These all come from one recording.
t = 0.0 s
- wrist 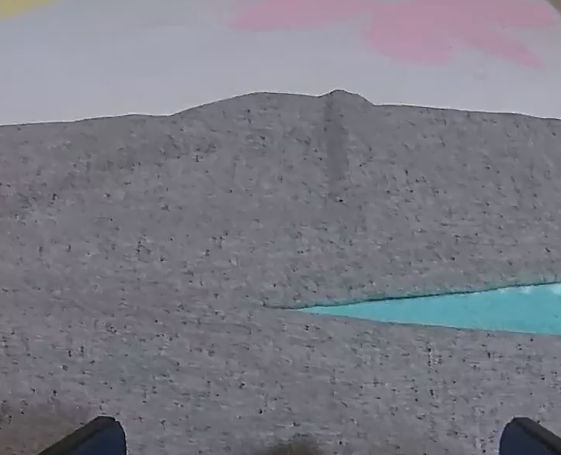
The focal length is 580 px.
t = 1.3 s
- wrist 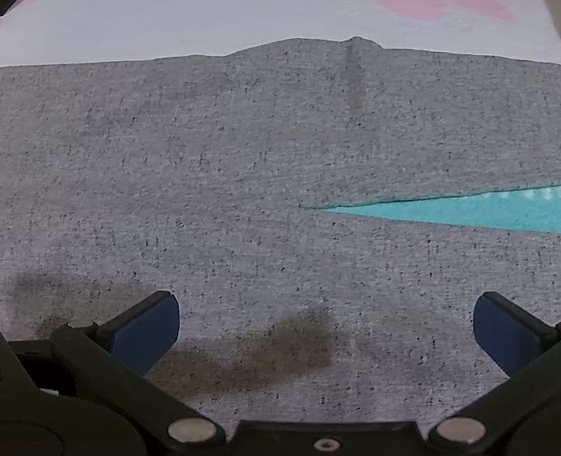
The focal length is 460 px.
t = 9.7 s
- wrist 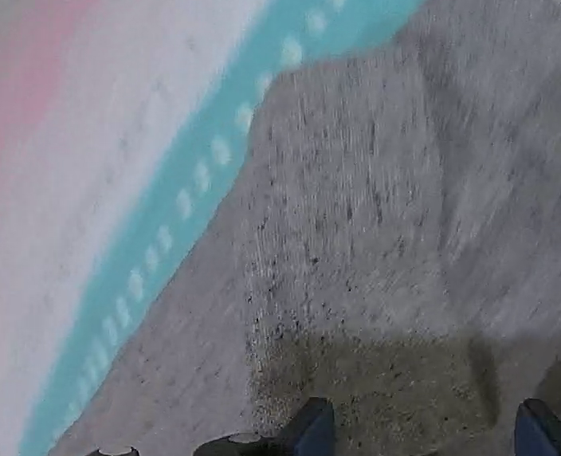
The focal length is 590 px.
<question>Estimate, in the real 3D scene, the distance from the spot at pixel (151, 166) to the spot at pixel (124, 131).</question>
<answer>0.049 m</answer>
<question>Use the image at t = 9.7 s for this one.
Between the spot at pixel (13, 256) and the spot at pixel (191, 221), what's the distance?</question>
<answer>0.262 m</answer>
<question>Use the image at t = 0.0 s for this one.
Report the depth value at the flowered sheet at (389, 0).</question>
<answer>0.580 m</answer>
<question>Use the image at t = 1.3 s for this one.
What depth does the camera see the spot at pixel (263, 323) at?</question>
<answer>0.281 m</answer>
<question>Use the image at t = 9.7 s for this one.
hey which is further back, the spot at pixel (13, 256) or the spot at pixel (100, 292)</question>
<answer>the spot at pixel (13, 256)</answer>
